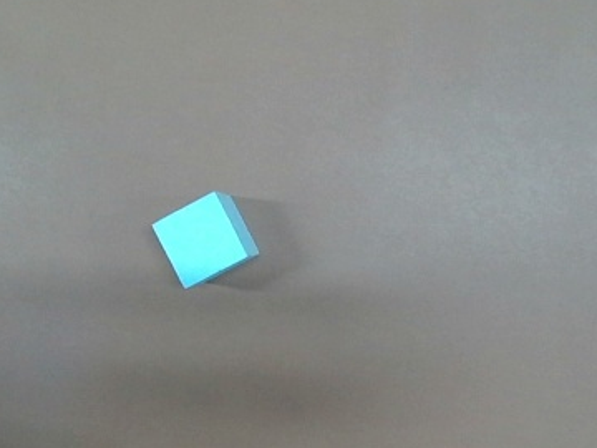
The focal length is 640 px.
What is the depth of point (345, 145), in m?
0.563
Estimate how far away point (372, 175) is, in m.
0.564
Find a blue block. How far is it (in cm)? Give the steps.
Location: (203, 238)
Opposite edges: (188, 204), (222, 270)
Size in pixels = sqrt((222 - 188)^2 + (270 - 204)^2) = 74 px
True size: about 6.0 cm
Distance = focal length * true size / size in pixels = 640 * 6.0 / 74 = 51.9 cm
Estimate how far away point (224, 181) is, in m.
0.573
